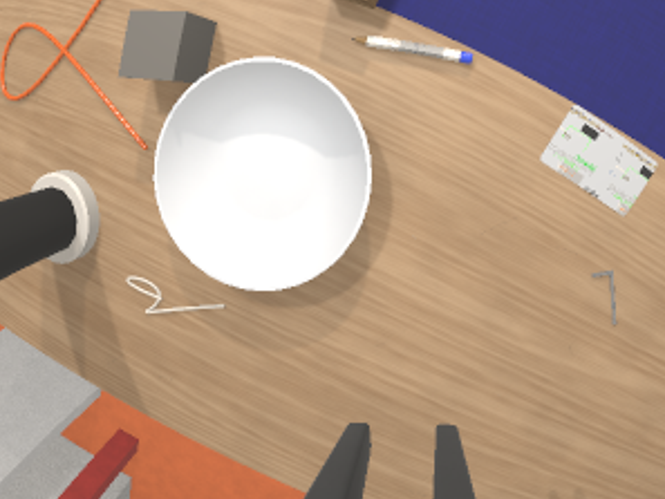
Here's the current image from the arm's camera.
Input: how far is the pencil at (415, 48) from the bowl at (263, 173) in real life
A) 13 inches B) 6 inches C) 3 inches
Output: B
Input: Quick check: how far is the spot at pixel (529, 204) from the card at (598, 159)?
A) 3 inches B) 11 inches C) 21 inches D) 5 inches
Output: A
Input: How far off is the pencil at (415, 48) from whoever took this picture?
A) 14 inches B) 28 inches
Output: A
Input: how far away is the bowl at (263, 173) from the camera in this shot
A) 2 inches B) 8 inches C) 16 inches D) 4 inches
Output: C
Input: What depth does the camera see the card at (598, 159) at?
A) 30 inches B) 14 inches
Output: B
